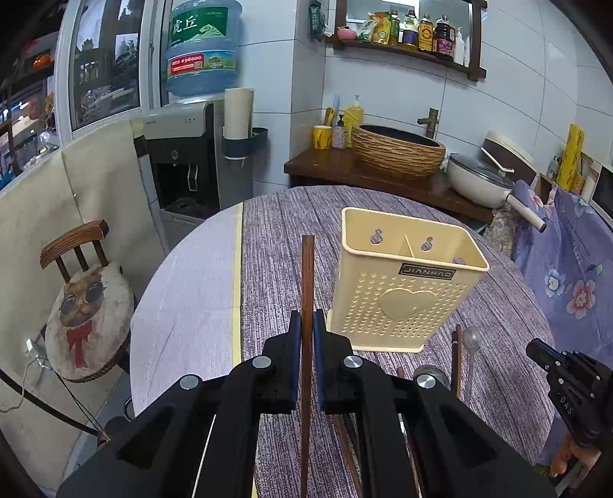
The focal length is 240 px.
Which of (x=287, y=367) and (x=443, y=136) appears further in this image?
(x=443, y=136)

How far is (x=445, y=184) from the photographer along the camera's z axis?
781 mm

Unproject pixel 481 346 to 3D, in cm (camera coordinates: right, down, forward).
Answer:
(26.6, 13.7, 26.5)

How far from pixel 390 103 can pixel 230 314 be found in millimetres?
1136

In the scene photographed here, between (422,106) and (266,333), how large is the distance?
1167 mm

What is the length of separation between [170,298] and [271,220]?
260 millimetres

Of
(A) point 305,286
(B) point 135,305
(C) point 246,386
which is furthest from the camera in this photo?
(B) point 135,305

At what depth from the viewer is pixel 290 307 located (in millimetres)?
319

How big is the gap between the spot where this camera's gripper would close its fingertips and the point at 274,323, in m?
0.178

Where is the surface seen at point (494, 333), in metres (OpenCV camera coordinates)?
(0.309, 0.126, 0.283)

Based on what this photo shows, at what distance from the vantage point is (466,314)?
0.315 m

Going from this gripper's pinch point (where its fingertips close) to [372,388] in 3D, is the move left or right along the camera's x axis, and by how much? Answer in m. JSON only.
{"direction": "right", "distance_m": 0.021}

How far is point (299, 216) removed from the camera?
50.2 cm

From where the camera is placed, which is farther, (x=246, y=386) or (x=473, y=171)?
(x=473, y=171)

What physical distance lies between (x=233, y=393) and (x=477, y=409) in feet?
1.033

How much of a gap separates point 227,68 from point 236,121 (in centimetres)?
22.8

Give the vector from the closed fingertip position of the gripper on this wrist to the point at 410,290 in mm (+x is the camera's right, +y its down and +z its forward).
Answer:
(92, -5, 63)

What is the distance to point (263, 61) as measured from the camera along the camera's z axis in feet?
2.040

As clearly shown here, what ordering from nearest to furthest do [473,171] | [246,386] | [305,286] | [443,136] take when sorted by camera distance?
1. [246,386]
2. [305,286]
3. [473,171]
4. [443,136]

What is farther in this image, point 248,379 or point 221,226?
point 221,226

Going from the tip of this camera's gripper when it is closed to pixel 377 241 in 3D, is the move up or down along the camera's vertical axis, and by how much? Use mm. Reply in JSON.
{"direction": "up", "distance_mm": 51}

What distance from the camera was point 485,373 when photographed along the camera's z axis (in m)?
0.231

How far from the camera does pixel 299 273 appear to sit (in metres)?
0.370

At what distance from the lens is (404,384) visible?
69 mm

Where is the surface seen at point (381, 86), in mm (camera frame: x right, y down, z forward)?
(353, -815, 867)

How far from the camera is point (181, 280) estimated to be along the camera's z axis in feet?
1.112

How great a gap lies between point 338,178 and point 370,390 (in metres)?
0.780
